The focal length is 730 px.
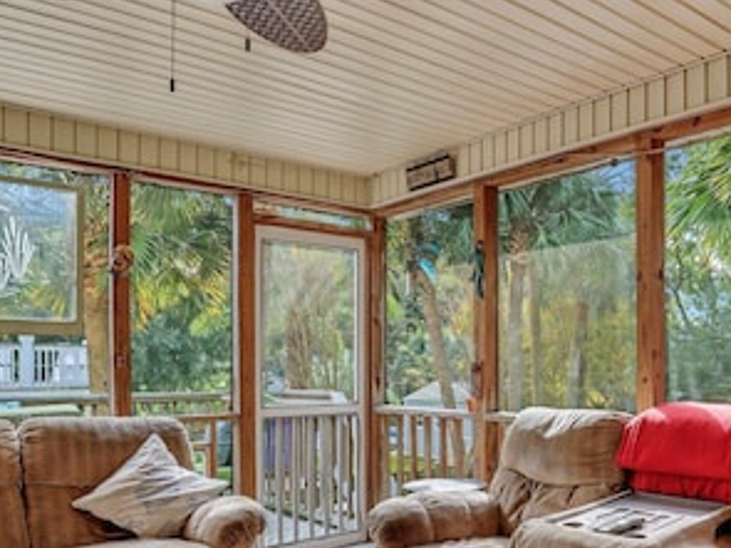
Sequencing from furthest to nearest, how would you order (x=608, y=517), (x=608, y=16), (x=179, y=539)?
(x=179, y=539)
(x=608, y=16)
(x=608, y=517)

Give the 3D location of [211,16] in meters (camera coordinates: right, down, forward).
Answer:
(-0.56, -1.00, 3.25)

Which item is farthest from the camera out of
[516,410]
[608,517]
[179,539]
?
[516,410]

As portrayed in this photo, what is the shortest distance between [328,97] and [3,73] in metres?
1.51

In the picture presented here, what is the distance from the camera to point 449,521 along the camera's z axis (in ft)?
10.6

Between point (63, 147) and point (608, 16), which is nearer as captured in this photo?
point (608, 16)

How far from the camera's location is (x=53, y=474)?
385 centimetres

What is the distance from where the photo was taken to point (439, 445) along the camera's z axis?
5007mm

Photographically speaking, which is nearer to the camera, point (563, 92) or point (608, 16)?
point (608, 16)

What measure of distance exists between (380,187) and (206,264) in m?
1.35

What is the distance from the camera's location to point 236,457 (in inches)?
202

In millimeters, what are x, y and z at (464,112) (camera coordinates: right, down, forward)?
(586, -898, 4243)

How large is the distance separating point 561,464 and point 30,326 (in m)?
3.17

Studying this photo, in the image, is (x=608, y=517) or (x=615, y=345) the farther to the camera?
(x=615, y=345)

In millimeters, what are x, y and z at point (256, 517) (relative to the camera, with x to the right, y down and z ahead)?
(-496, 1158, 3539)

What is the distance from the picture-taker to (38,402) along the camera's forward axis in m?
4.70

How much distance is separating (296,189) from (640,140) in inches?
102

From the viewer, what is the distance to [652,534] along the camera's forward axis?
2.26 metres

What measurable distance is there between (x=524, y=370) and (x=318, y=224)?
6.51 ft

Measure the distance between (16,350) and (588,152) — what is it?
135 inches

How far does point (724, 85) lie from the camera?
322cm

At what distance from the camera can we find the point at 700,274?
3.39 metres

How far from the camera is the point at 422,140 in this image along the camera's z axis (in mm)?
4817
